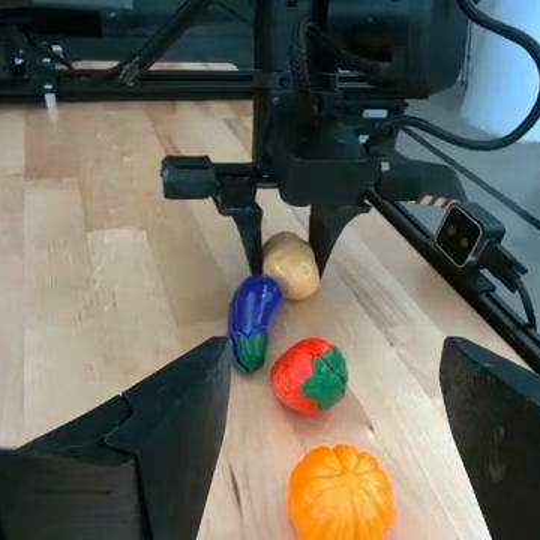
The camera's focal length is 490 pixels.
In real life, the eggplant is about 6 centimetres long.
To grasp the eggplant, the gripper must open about 3 centimetres.
